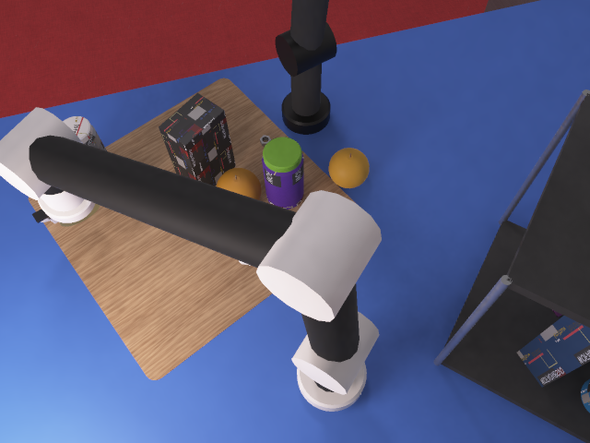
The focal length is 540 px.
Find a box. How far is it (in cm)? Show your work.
Location: (199, 140)
Endpoints: (168, 154), (228, 131)
Span in the image = √((228 − 168)² + (154 − 131)²) = 64 px
Real span ≈ 10.8 cm
Depth = focal length × real span ÷ span in the image = 540 × 10.8 ÷ 64 = 91.1 cm
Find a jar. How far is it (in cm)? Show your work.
Location: (283, 173)
Endpoints: (263, 174), (302, 172)
Span in the image = √((302 − 263)² + (174 − 172)²) = 39 px
Real span ≈ 6.4 cm
Depth = focal length × real span ÷ span in the image = 540 × 6.4 ÷ 39 = 88.6 cm
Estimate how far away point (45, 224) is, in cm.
97.0
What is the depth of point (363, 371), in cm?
80.0
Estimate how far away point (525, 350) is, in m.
0.799
